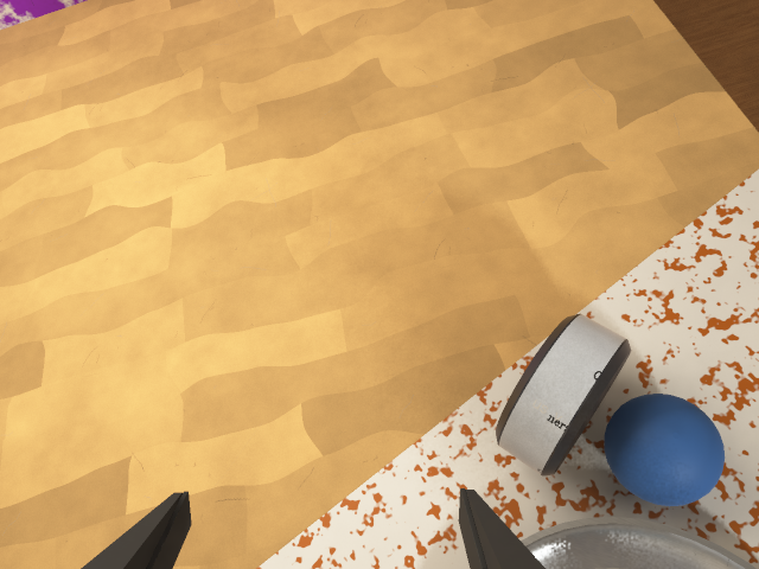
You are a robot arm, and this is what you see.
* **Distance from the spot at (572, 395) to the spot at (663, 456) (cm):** 6 cm
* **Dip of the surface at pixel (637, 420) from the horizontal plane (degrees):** 39 degrees
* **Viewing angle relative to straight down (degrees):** 30 degrees
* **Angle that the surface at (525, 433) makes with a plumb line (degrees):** 35 degrees
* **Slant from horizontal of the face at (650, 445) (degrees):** 25 degrees
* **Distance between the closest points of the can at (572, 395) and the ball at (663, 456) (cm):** 1 cm
